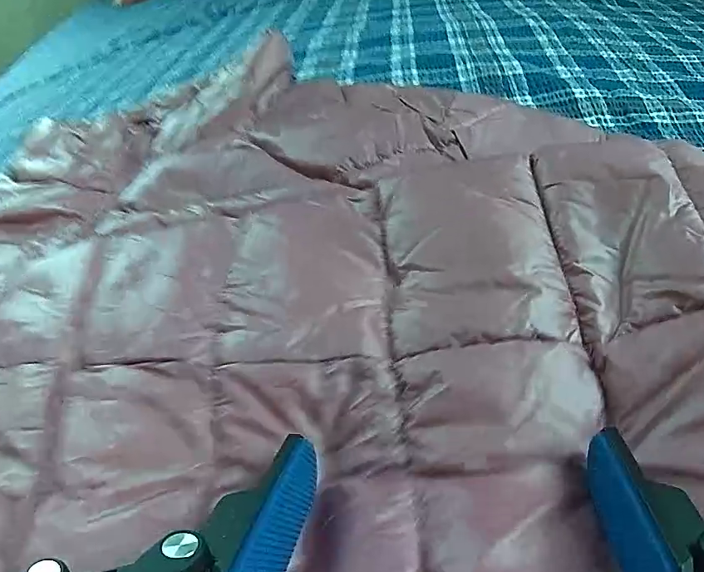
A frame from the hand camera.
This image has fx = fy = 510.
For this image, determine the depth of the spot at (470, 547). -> 9cm
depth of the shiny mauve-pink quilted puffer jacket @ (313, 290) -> 16cm
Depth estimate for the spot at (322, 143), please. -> 23cm
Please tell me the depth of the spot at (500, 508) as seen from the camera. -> 10cm
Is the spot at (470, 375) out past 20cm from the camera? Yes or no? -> No
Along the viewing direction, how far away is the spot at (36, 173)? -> 27cm
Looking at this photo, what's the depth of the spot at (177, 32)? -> 57cm
